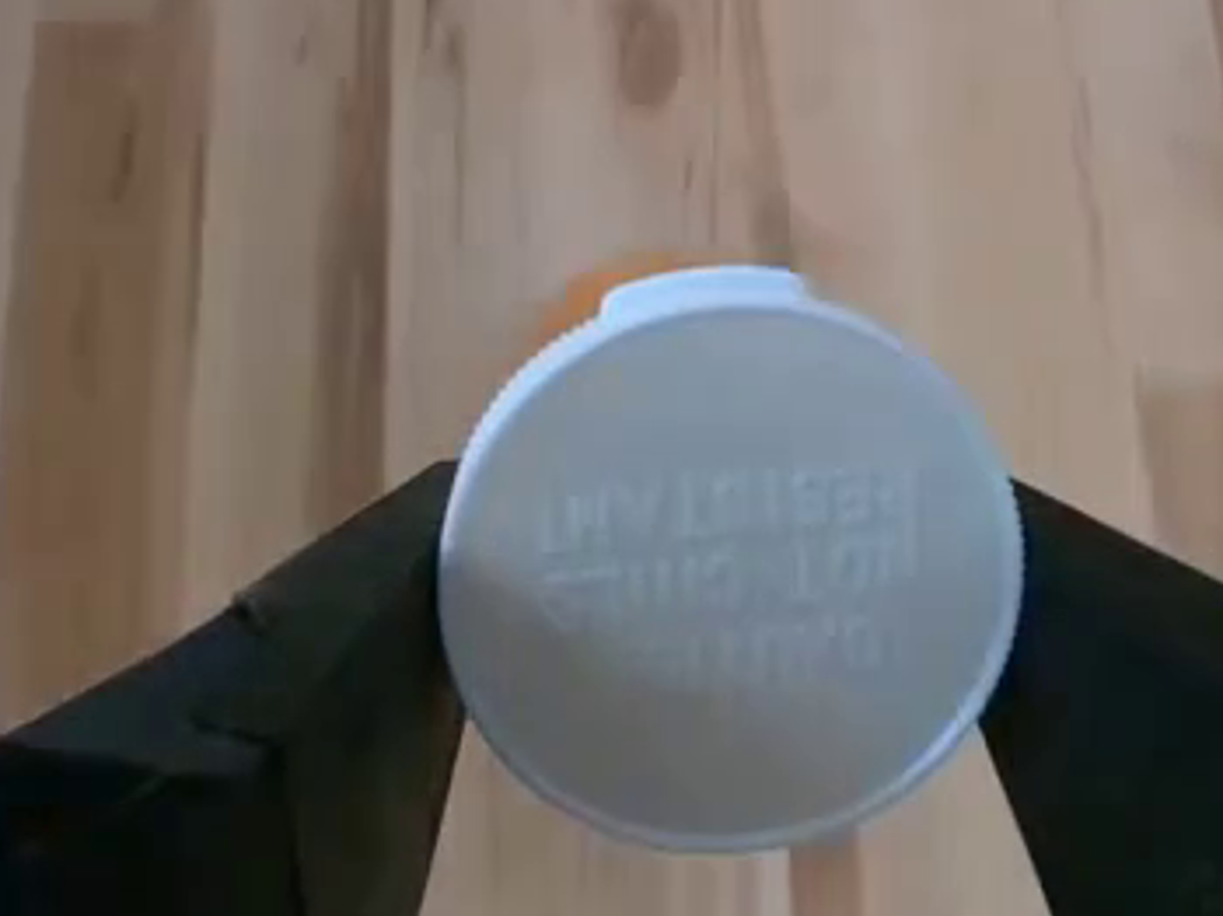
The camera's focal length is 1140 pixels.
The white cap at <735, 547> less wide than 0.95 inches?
No.

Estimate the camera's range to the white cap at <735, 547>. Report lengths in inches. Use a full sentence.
From the viewpoint of this photo, the white cap at <735, 547> is 3 inches away.

